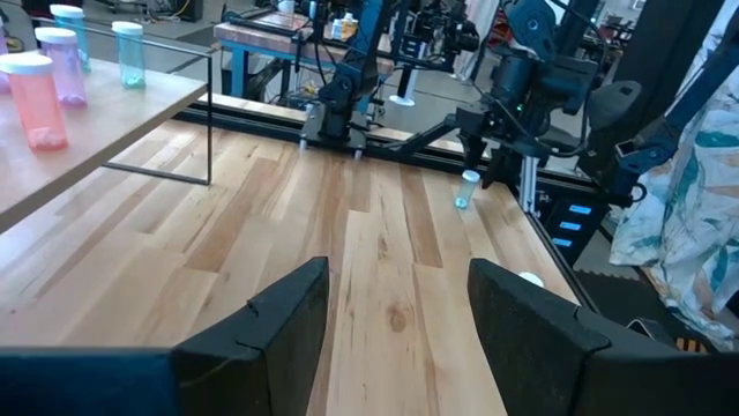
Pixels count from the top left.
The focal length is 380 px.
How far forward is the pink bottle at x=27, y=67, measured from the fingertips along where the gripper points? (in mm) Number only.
165
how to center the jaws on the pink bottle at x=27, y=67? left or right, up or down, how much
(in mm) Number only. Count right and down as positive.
[-239, -61]
